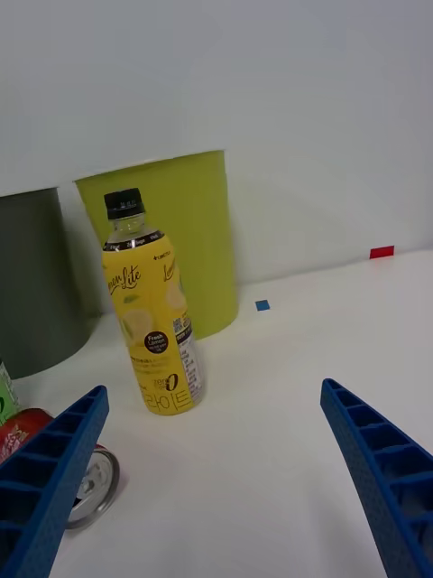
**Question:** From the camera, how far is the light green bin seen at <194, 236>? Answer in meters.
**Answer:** 0.425

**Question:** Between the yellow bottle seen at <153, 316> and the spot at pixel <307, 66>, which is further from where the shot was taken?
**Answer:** spot at pixel <307, 66>

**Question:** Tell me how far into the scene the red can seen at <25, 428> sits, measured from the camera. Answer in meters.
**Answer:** 0.269

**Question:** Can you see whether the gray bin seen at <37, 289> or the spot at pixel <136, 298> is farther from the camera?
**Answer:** gray bin seen at <37, 289>

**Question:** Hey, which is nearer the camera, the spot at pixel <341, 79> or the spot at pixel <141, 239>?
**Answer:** spot at pixel <141, 239>

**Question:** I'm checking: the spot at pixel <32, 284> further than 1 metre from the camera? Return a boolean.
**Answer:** false

